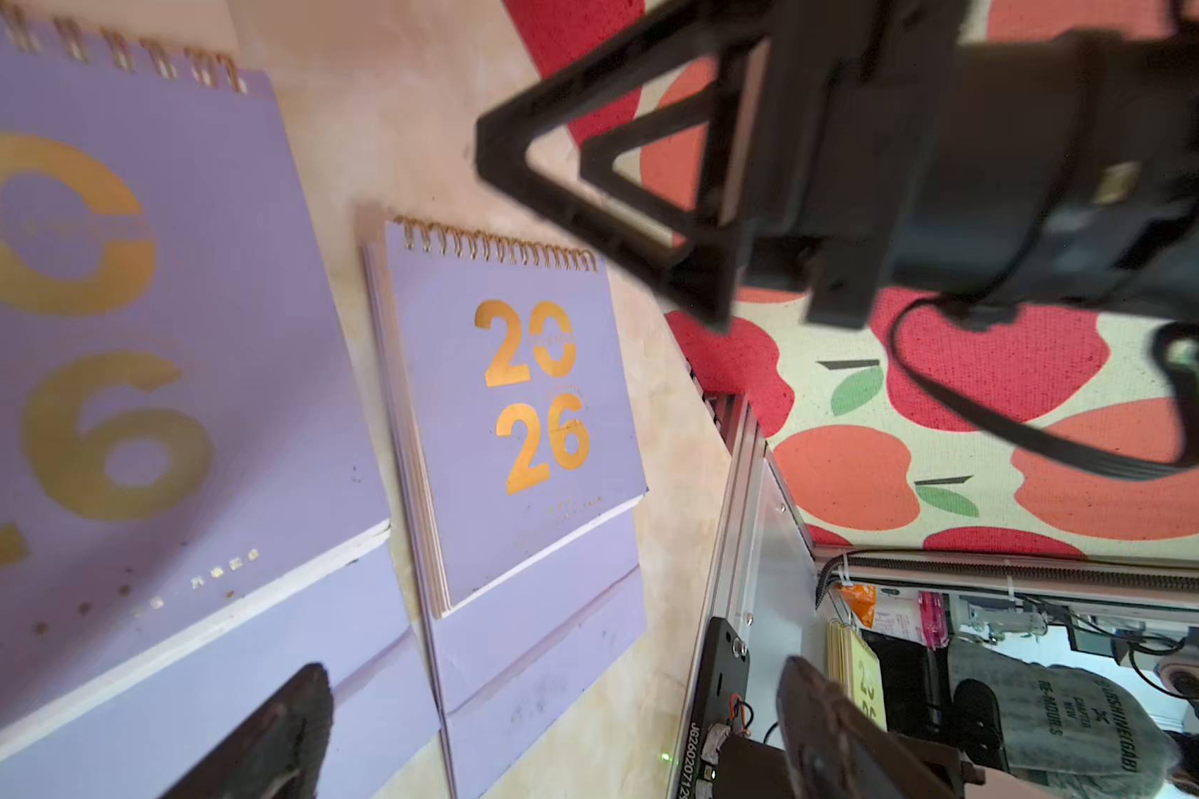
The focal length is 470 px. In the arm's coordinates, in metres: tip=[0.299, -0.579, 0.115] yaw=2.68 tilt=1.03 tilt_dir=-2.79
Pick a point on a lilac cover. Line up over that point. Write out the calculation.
Lilac cover: at (285, 488)
Where the gripper would land: (331, 618)
Offset right in the picture: about -0.022 m
Offset up in the picture: about 0.039 m
Picture right, in the arm's axes = (cos(yaw), sin(yaw)) = (cos(2.68), sin(2.68)) = (-0.895, 0.445)
Picture up, in the arm's axes = (-sin(yaw), cos(yaw)) = (-0.445, -0.895)
Move = offset right * picture right + offset up * picture up = -0.022 * (-0.895, 0.445) + 0.039 * (-0.445, -0.895) = (0.002, -0.045) m
New position = tip + move = (0.299, -0.579) + (0.002, -0.045) = (0.301, -0.624) m
Length of the move = sqrt(0.002^2 + (-0.045)^2) = 0.045 m
Lined up before the move (within 0.02 m)? 0.045 >= 0.02, so no
